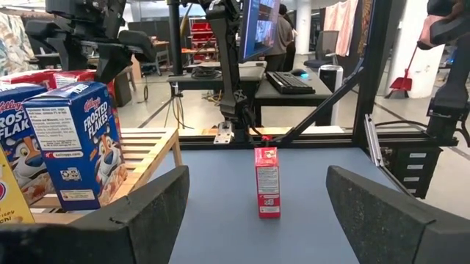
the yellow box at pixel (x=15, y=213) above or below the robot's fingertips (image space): below
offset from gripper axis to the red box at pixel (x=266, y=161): right 1.6 inches, down 5.2 inches
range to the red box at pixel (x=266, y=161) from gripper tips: 12.3 inches
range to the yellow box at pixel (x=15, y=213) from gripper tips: 7.5 inches
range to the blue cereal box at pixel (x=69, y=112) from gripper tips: 7.3 inches
